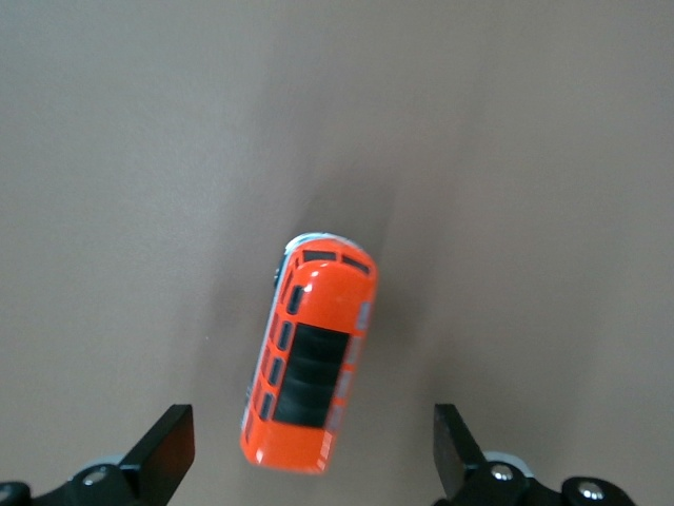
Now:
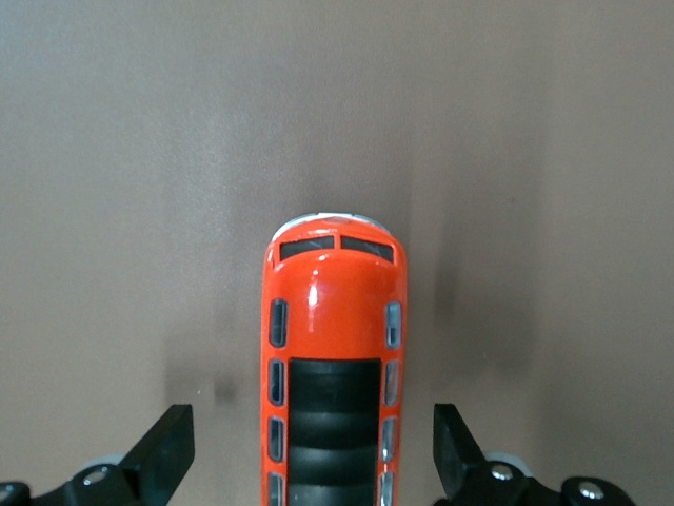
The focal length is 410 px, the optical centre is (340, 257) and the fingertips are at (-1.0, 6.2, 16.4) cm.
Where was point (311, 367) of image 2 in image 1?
[309, 330]
